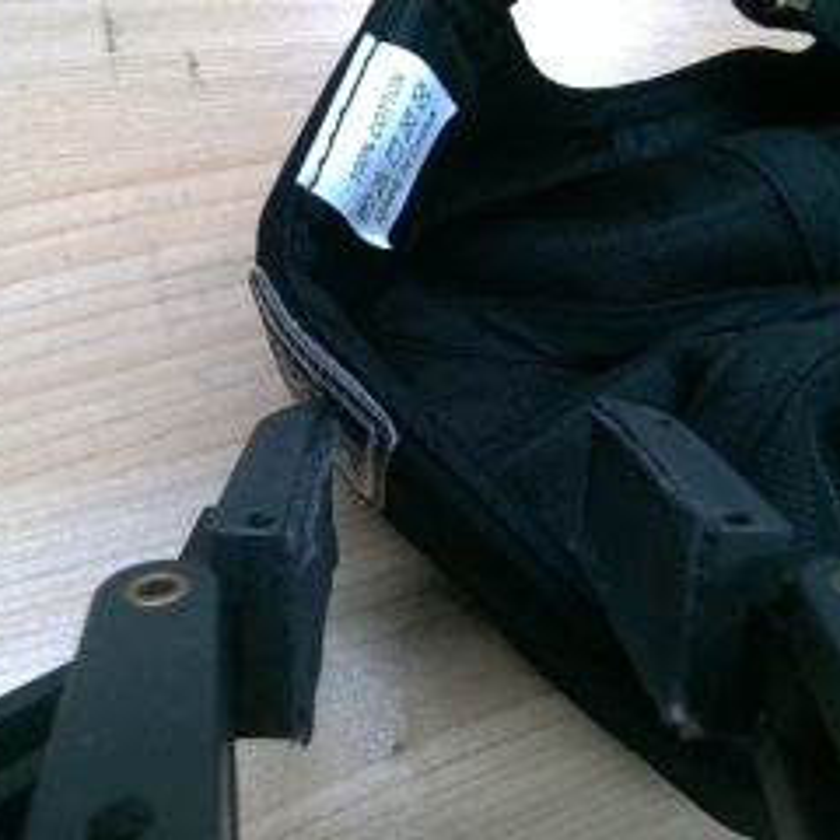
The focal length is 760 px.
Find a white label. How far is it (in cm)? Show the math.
Location: (379, 117)
Edge pixels: (340, 215), (416, 58)
Span in pixels = √((416 − 340)² + (215 − 58)²) = 174 px
Actual span ≈ 2.6 cm
Distance from the camera = focal length × actual span / span in pixels = 760 × 2.6 / 174 = 11.4 cm
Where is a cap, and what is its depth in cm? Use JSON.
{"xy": [775, 264], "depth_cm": 15.3}
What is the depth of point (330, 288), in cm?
12.5
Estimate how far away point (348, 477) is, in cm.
13.9
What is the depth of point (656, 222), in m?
0.156
